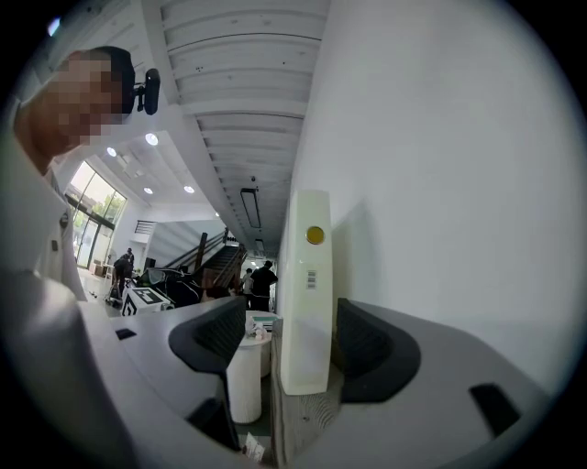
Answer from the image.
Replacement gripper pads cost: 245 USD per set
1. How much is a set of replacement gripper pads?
245 USD
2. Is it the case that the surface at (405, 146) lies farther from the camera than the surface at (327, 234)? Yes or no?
No
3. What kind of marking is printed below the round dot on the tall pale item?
A barcode-like label
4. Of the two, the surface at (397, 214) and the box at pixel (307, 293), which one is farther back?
box at pixel (307, 293)
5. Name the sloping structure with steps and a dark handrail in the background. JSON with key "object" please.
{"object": "staircase"}
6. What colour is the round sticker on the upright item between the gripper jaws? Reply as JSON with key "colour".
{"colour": "yellow"}
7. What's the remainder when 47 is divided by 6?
The remainder is 5, since 6 times 7 is 42.
